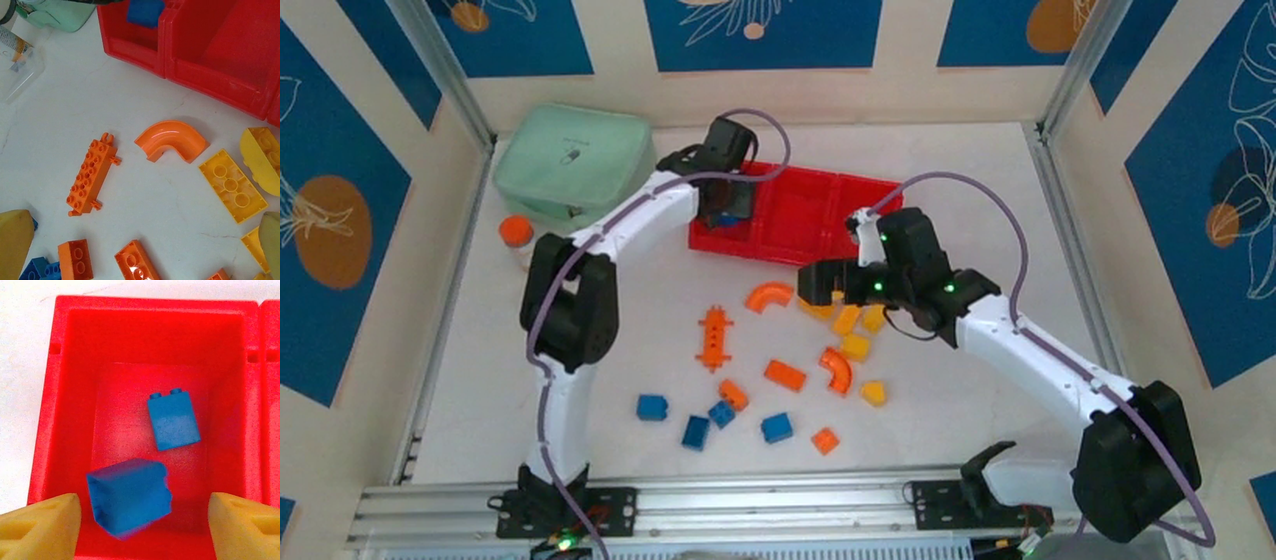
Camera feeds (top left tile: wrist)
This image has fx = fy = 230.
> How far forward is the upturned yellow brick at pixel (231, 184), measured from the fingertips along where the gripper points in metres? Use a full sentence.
Ignoring sideways offset, the upturned yellow brick at pixel (231, 184) is ahead of the fingertips along the approach axis by 0.103m.
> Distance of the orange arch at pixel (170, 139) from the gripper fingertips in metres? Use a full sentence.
The gap between the jaw tips and the orange arch at pixel (170, 139) is about 0.177m.
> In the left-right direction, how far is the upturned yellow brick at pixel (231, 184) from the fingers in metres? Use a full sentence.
The off-center distance of the upturned yellow brick at pixel (231, 184) from the gripper centerline is 0.080m right.
